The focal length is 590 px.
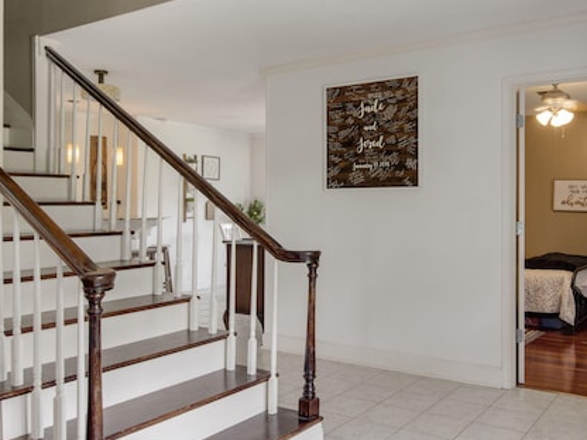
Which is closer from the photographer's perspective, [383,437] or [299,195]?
[383,437]

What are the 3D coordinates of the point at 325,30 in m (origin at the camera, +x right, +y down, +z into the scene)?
(0.22, -1.30, 3.97)

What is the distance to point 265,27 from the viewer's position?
13.0 ft

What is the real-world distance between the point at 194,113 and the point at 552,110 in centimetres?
432

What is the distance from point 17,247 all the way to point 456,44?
3.05m

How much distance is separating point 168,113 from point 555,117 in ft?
15.2

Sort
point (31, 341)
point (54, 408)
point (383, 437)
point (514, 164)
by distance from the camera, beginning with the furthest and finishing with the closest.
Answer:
point (514, 164) → point (383, 437) → point (31, 341) → point (54, 408)

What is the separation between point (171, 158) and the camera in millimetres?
3197

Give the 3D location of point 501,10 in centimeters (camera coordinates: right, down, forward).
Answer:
(127, -128, 345)

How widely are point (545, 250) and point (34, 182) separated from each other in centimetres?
574

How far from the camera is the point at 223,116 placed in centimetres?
772

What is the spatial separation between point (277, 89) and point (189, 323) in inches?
95.0

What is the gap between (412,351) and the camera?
4.31 metres

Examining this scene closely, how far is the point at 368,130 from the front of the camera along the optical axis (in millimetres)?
4463

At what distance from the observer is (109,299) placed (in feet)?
11.0

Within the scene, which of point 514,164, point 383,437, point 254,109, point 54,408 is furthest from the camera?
point 254,109

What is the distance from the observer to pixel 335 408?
3.63 metres

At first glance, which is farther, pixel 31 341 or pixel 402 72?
pixel 402 72

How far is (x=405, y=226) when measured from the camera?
4313 mm

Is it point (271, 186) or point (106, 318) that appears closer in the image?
point (106, 318)

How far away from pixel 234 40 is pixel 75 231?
5.71 ft

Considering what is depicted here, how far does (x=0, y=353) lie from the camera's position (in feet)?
8.18

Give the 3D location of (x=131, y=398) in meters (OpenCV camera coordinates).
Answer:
(-0.73, 0.81, 2.76)
